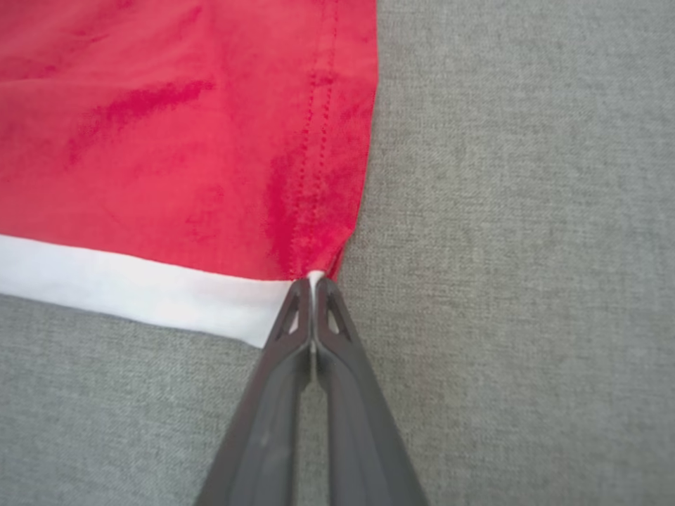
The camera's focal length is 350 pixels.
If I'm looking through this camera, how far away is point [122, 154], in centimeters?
About 11.5 cm
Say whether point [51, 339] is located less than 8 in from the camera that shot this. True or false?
True
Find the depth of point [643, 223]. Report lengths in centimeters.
About 10.3 cm
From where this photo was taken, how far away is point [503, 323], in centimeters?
About 9.7 cm
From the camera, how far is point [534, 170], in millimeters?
About 109 mm
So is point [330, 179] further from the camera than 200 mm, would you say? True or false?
False
